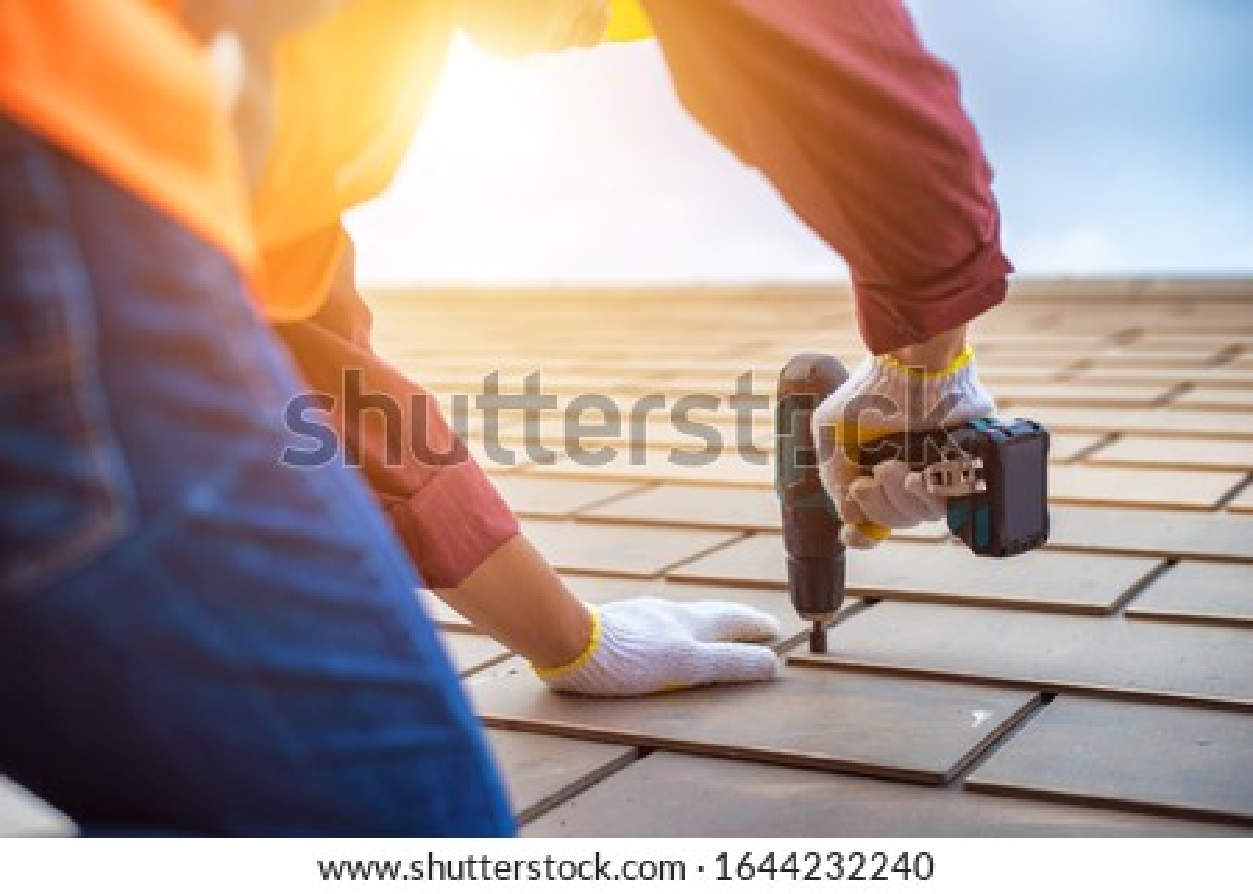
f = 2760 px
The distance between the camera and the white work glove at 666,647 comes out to 6.5 ft.
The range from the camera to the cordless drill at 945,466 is 6.1 ft.
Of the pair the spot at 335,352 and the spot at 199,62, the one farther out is the spot at 335,352.
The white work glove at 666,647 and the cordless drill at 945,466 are 0.8 ft apart.
